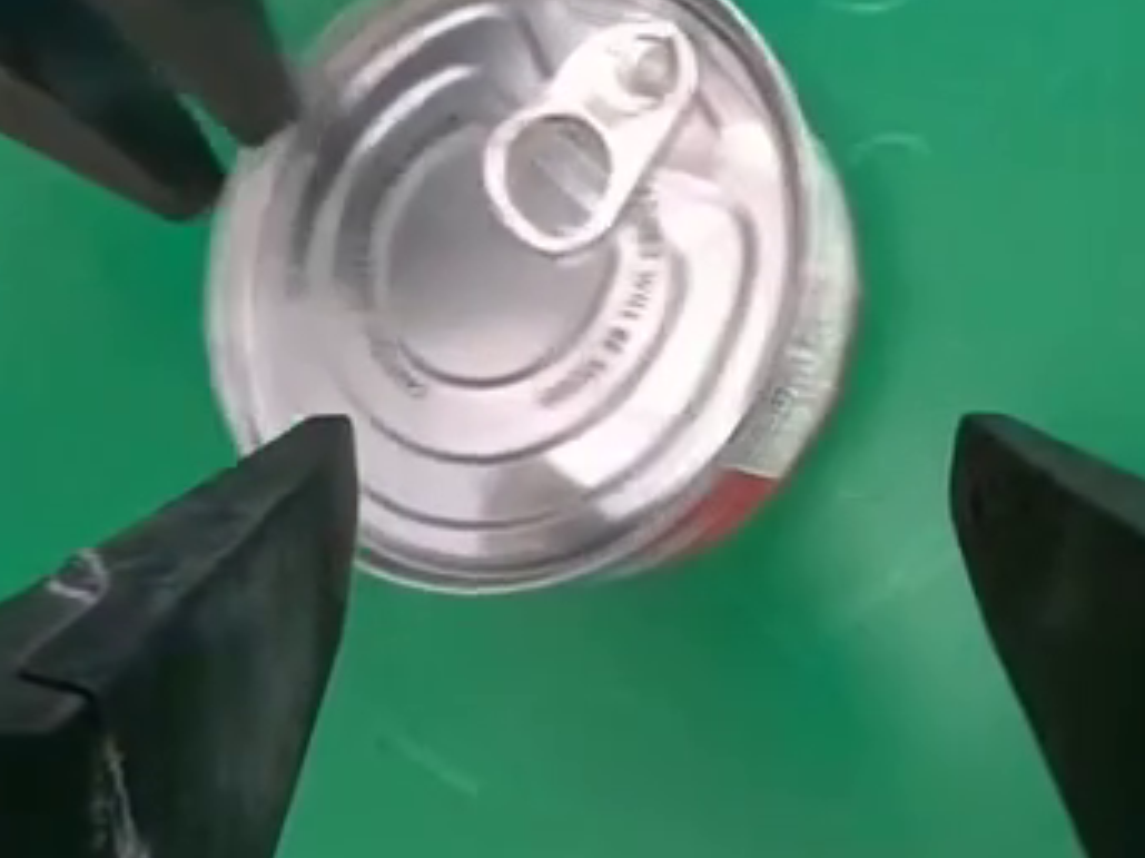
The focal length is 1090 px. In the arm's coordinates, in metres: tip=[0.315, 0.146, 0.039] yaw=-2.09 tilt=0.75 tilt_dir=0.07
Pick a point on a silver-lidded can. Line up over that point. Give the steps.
Silver-lidded can: pixel (535, 265)
Spot straight below the gripper: (744, 480)
Error right in the image ≈ -0.024 m
Error up in the image ≈ 0.028 m
Image right, in the arm's axes = (cos(yaw), sin(yaw)) = (cos(-2.09), sin(-2.09)) = (-0.496, -0.868)
Image up, in the arm's axes = (-sin(yaw), cos(yaw)) = (0.868, -0.496)
Move = error right × image right + error up × image up = -0.024 × (-0.496, -0.868) + 0.028 × (0.868, -0.496) = (0.036, 0.007) m
Target = tip + move = (0.315, 0.146) + (0.036, 0.007) = (0.351, 0.153) m
Length of the move = √(0.036² + 0.007²) = 0.037 m
Lined up before the move (within 0.02 m)? 0.037 ≥ 0.02, so no
